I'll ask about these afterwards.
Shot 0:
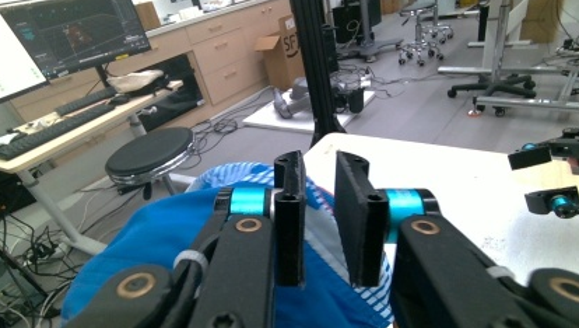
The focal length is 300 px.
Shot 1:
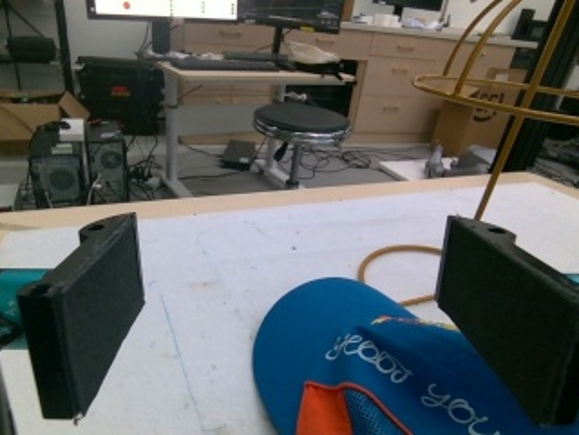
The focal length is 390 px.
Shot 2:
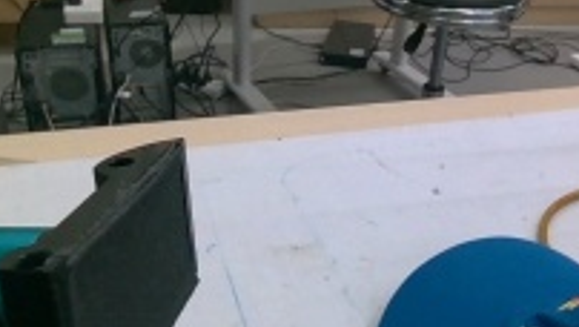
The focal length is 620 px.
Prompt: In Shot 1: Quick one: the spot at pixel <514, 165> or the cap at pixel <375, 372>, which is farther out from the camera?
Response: The farther one is the spot at pixel <514, 165>.

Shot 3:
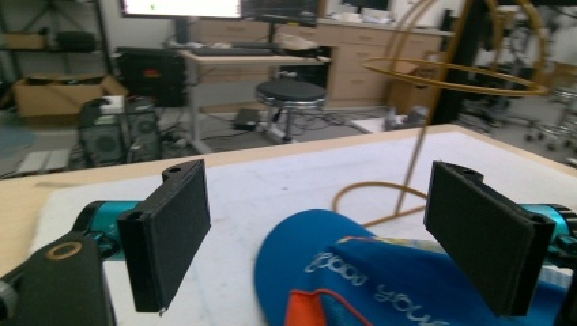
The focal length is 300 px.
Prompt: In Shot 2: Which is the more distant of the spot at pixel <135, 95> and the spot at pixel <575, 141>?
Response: The spot at pixel <135, 95>.

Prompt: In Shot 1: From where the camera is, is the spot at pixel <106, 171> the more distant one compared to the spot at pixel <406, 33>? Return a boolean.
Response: False

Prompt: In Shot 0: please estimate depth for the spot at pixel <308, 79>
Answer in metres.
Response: The camera is 1.36 m from the spot at pixel <308, 79>.

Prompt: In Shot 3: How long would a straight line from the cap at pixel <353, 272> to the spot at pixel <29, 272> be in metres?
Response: They're about 0.19 m apart.

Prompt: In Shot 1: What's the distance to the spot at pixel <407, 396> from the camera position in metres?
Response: The depth is 0.20 m.

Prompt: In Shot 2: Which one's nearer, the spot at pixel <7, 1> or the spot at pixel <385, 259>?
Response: The spot at pixel <385, 259>, it seems.

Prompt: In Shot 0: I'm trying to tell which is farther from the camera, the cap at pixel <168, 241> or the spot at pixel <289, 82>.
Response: The spot at pixel <289, 82> sits farther back.

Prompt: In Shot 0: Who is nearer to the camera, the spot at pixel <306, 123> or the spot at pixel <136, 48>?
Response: Going with the spot at pixel <136, 48>.

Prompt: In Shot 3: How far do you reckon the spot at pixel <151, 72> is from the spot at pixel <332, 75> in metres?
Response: Best guess: 1.67 m.

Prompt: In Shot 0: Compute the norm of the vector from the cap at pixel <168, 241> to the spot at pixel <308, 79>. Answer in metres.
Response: Approximately 1.31 m.

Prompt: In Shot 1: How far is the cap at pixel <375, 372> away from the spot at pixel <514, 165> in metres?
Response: 3.20 m

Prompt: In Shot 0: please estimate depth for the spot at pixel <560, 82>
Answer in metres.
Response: 1.93 m, roughly.

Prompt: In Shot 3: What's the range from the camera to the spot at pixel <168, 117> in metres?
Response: Roughly 2.47 m from the viewpoint.

